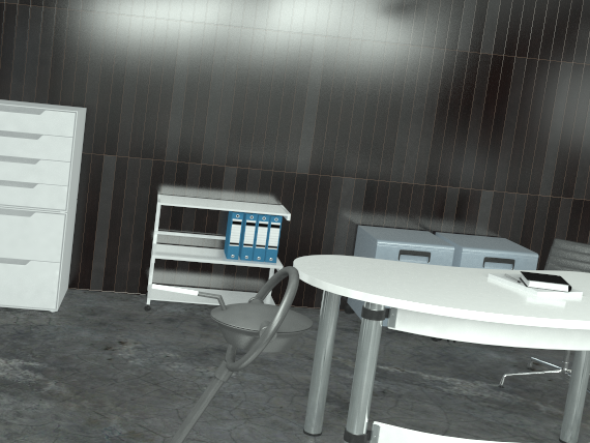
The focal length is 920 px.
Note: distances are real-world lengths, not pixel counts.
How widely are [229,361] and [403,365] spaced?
13.3ft

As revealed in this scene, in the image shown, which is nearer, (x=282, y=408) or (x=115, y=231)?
(x=282, y=408)

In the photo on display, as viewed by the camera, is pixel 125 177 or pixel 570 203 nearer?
pixel 125 177

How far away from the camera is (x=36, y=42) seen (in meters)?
5.53

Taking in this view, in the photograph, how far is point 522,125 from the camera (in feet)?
19.8

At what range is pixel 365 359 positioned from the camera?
327 cm

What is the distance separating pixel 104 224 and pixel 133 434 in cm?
236

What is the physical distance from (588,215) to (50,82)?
3601 mm

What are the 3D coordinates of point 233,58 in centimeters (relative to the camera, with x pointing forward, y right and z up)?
(571, -39, 102)

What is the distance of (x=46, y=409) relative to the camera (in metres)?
3.78

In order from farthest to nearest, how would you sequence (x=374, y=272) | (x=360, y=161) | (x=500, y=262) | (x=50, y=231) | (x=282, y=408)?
(x=360, y=161) > (x=500, y=262) > (x=50, y=231) > (x=282, y=408) > (x=374, y=272)

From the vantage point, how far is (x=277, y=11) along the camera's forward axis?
225 inches

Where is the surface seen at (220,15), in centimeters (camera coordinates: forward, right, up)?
(566, -46, 129)

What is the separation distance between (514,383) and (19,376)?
2.54 meters

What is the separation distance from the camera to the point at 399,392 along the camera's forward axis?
4.57 meters

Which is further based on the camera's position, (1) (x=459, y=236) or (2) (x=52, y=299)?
(1) (x=459, y=236)

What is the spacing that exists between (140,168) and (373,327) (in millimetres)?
2882

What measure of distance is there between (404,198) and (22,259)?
245 centimetres

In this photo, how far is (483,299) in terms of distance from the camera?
130 inches

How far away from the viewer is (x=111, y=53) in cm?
560

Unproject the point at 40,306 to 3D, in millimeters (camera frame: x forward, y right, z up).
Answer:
(5226, -1464, -493)

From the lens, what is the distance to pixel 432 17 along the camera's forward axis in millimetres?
5850

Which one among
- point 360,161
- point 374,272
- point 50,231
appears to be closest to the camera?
point 374,272
